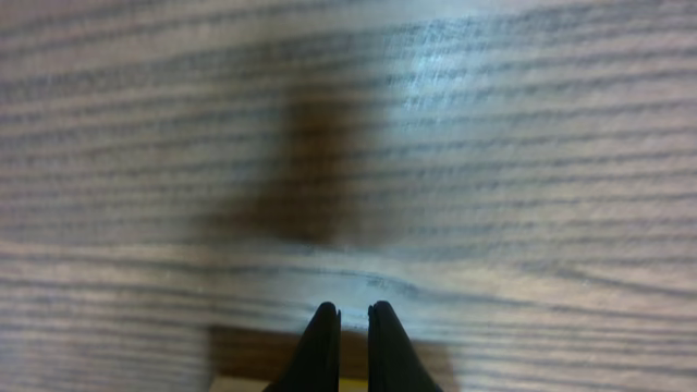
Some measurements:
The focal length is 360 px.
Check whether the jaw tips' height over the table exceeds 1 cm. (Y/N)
Y

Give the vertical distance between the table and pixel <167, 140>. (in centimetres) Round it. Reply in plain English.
Relative to the table, the height of pixel <167, 140> is 0 cm.

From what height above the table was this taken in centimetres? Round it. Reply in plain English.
The lens's height over the table is 11 cm.

